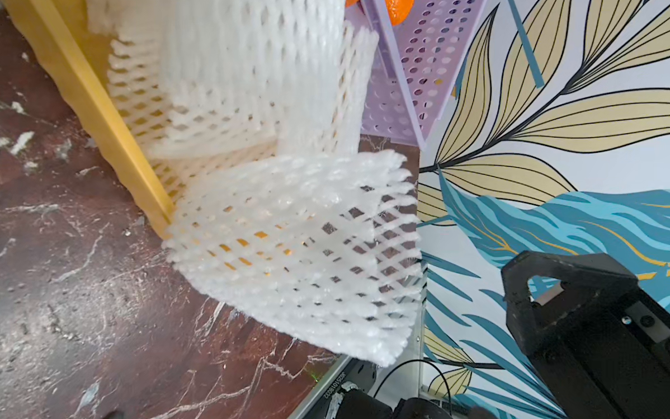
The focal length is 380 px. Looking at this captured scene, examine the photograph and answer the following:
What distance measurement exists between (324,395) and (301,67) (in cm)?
39.3

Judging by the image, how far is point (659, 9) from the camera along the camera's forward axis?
45.3 centimetres

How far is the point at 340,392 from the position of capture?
0.47 meters

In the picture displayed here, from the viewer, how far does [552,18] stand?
50.3cm

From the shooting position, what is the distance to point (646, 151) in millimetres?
494

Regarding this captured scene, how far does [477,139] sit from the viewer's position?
1.951 feet

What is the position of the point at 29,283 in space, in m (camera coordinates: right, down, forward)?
(-0.152, 0.035, 0.171)

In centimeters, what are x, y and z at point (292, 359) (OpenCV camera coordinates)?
(-4.6, 14.5, 38.6)

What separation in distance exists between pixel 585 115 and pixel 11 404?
621 mm

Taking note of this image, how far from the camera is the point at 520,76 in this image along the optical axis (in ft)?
1.77

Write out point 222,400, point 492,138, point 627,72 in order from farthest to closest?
point 492,138, point 627,72, point 222,400

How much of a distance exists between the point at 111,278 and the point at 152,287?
0.097 ft

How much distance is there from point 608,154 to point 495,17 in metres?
0.22

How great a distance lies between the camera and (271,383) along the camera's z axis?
35.9cm

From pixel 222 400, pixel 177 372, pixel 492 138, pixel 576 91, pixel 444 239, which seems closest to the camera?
pixel 177 372

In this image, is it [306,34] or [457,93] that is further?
[457,93]

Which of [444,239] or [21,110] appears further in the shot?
[444,239]

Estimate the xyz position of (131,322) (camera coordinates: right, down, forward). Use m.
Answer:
(-0.128, 0.066, 0.222)

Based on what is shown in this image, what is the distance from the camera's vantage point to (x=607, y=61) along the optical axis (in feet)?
1.60

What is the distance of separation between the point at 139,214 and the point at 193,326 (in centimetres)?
9.3

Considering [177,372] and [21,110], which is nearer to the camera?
[21,110]

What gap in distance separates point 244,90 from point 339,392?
0.41 metres

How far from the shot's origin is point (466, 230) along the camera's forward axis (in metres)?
0.65
